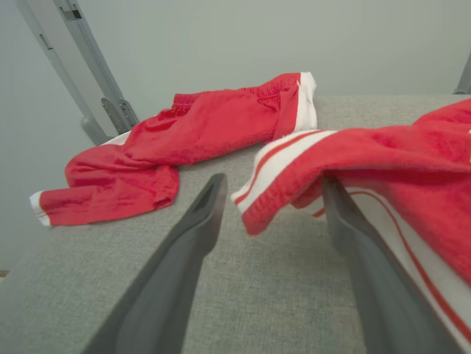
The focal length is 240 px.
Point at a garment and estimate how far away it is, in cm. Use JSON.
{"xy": [122, 175], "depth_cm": 24.2}
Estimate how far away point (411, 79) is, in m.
0.58
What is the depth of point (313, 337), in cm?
12.9
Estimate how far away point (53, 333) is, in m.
0.15
